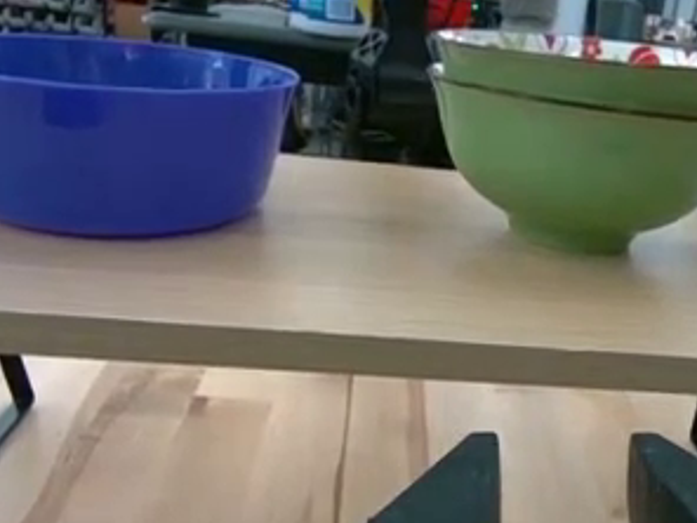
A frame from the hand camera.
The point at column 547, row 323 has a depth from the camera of 21.6 cm.
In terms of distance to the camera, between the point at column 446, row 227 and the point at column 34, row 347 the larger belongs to the point at column 446, row 227.
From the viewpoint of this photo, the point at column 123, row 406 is 43.4 cm away.
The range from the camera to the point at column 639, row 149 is 22.6 cm.
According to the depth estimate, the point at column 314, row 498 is 36.6 cm from the camera.
